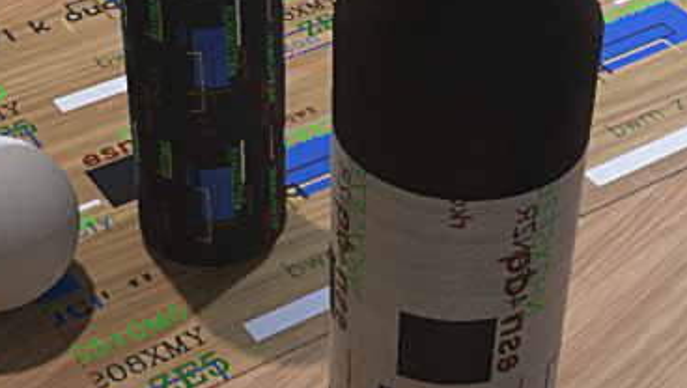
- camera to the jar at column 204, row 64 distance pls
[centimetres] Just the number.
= 54.7
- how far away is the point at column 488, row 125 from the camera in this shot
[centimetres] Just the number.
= 40.4
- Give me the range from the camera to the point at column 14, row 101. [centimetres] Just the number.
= 70.1
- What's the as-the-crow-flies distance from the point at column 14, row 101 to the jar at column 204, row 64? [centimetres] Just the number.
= 18.4
